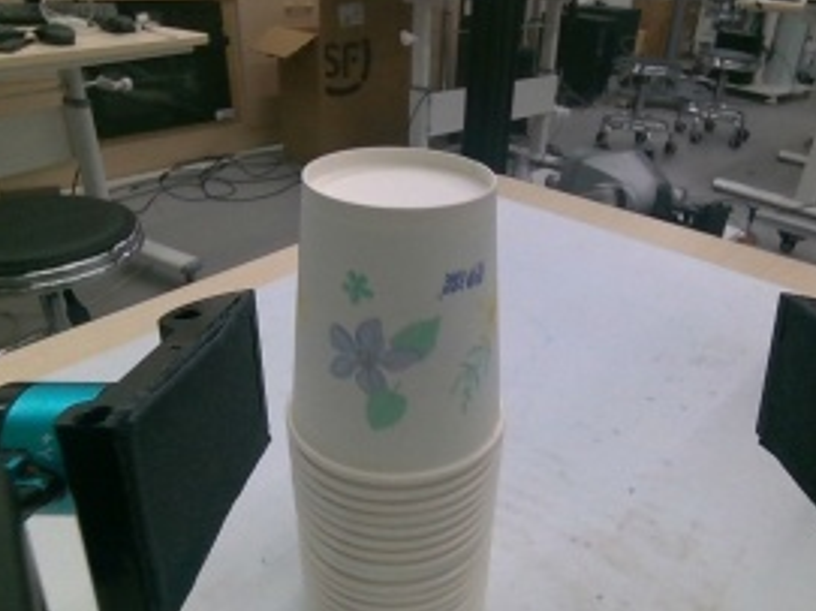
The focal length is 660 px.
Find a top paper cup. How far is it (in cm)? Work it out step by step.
Position in the image: (395, 392)
Opposite edges: (395, 148), (395, 474)
Size in pixels = 474 - 148 = 326 px
Physical size ~ 9.4 cm
Distance from the camera = focal length * physical size / size in pixels = 660 * 9.4 / 326 = 19.0 cm
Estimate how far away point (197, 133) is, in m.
2.649
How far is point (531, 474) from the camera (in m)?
0.336
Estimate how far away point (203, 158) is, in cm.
269.9
